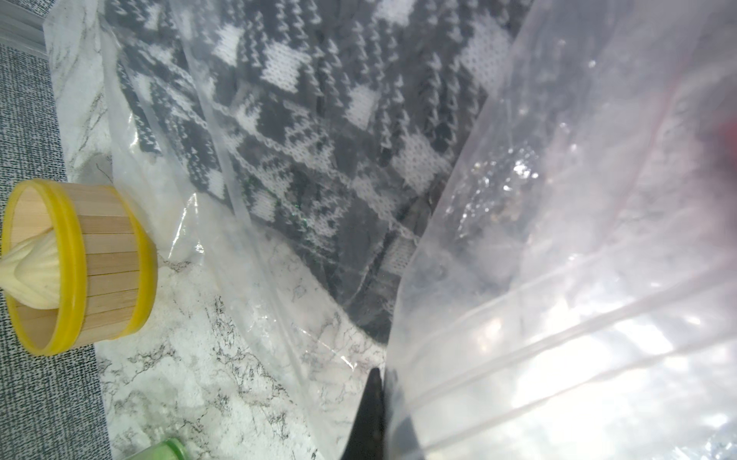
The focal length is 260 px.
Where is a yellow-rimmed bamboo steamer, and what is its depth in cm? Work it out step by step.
Location: (79, 266)
Edges: (69, 183), (89, 343)
Span in pixels = sqrt((89 - 69)**2 + (343 - 183)**2) = 161 px
Real span ~ 14.4 cm
Depth = focal length * real span / span in pixels = 260 * 14.4 / 161 = 23.3 cm
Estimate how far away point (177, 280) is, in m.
0.255
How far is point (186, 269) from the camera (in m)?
0.248
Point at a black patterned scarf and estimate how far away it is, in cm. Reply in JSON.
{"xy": [318, 120], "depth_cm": 13.7}
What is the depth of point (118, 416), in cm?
31.0
